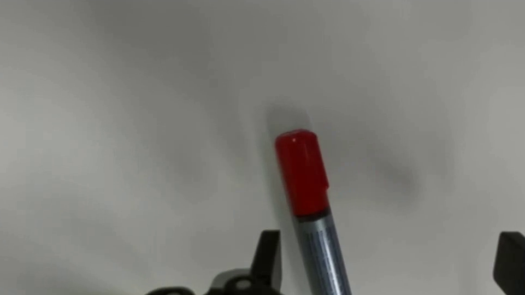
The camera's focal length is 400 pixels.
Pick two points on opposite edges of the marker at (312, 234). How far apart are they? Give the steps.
Real span ≈ 1.8 cm
Edges: (298, 238), (335, 229)
Span in the image = √((335 − 298)² + (238 − 229)²) = 38 px
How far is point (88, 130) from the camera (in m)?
0.187
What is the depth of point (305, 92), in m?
0.179
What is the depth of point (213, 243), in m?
0.201
